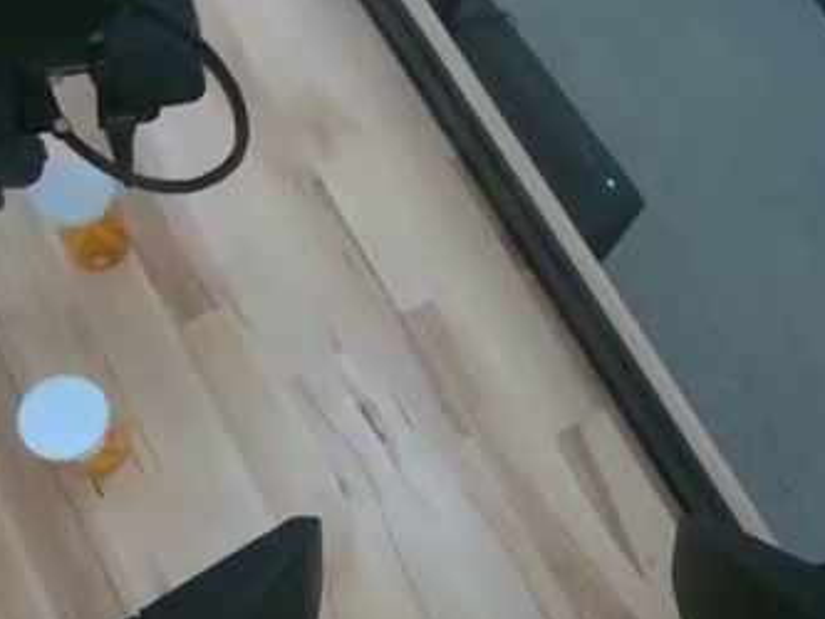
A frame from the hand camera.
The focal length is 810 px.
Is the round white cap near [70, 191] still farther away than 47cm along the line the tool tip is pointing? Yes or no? no
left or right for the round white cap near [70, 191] left
